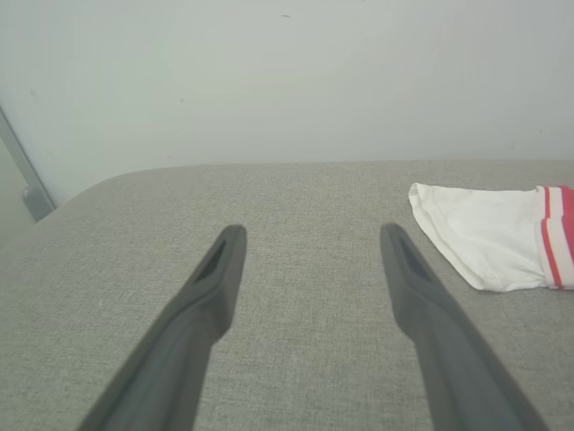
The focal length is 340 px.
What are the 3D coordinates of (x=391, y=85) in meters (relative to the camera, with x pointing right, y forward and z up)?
(0.171, 0.542, 0.216)

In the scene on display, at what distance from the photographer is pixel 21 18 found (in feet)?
2.020

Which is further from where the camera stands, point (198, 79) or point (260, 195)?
point (198, 79)

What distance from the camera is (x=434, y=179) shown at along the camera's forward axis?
0.356m

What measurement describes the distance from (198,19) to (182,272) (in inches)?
17.96

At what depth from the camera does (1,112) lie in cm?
73.5

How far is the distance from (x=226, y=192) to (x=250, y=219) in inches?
3.05

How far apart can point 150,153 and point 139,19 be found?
247 mm

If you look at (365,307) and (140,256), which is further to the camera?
(140,256)

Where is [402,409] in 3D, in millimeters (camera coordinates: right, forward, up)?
(58, 167, -99)

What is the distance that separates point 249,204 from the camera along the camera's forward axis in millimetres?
358

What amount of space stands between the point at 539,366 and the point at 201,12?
0.618 meters

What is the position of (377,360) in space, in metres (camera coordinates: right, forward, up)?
(0.052, 0.190, -0.083)

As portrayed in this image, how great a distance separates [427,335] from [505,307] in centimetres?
17.4

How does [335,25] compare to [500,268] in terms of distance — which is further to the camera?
[335,25]

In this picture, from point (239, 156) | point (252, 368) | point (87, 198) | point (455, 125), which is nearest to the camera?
point (252, 368)

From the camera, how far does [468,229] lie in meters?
0.263

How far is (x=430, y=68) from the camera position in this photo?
0.514 m

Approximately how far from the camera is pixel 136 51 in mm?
606

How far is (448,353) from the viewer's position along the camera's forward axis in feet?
0.204

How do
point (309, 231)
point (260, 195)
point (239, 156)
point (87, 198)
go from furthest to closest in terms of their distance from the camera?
point (239, 156) → point (87, 198) → point (260, 195) → point (309, 231)

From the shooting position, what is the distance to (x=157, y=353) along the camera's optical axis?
0.067 meters

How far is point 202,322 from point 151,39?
63.9 cm
